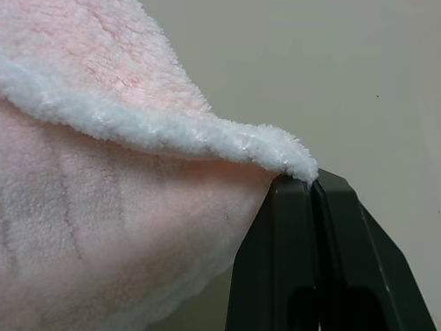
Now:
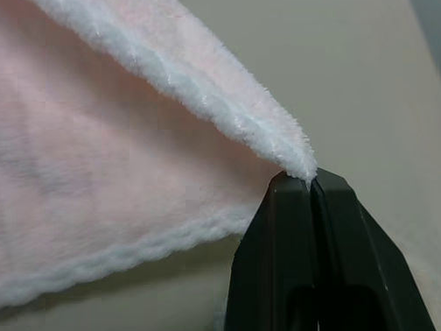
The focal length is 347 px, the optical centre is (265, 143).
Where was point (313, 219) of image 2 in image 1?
on the gripper
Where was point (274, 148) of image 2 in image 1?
moved
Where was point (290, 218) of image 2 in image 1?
on the gripper
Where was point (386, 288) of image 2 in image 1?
on the gripper
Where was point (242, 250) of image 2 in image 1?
on the gripper
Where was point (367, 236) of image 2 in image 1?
on the gripper
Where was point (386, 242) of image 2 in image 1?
on the gripper
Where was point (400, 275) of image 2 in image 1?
on the gripper
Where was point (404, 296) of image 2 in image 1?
on the gripper
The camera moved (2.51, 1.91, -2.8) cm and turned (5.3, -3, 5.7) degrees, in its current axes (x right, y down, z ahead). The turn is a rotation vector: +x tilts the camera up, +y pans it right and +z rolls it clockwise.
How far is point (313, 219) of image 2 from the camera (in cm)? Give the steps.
Match in image 1: it moves with the camera, so can't triangulate
Depth by eye ≈ 7.5 cm
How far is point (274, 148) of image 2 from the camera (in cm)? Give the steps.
Match in image 1: it moved, so can't triangulate
Depth by eye ≈ 8.5 cm
